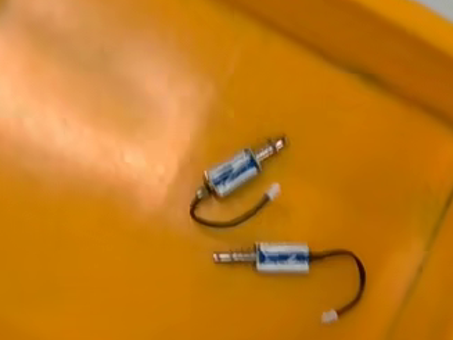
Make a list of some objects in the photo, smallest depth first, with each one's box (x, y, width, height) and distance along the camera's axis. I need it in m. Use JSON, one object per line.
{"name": "small silver solenoid", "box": [190, 135, 98, 93], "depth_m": 0.299}
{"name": "small silver solenoid", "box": [213, 243, 154, 80], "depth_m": 0.301}

